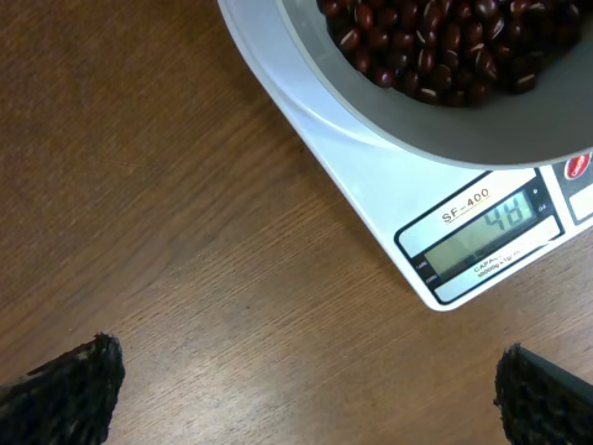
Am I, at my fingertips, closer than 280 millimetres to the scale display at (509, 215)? Yes
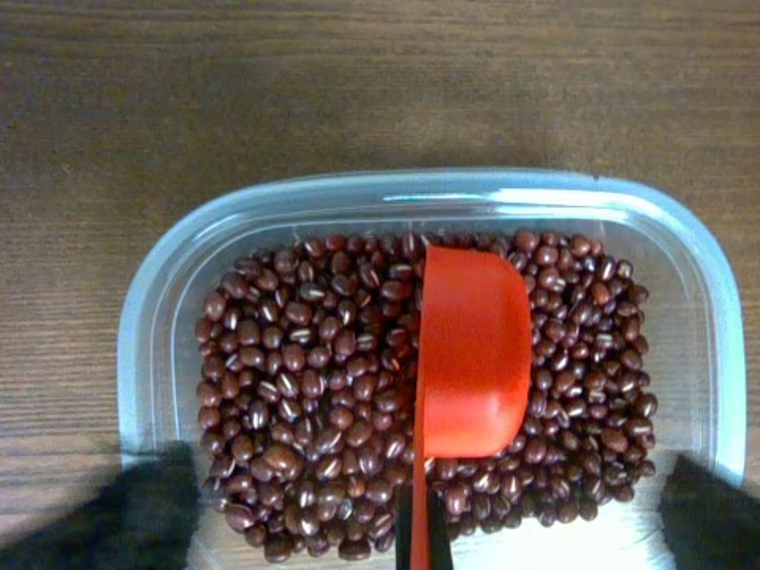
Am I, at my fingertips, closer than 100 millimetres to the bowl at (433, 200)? Yes
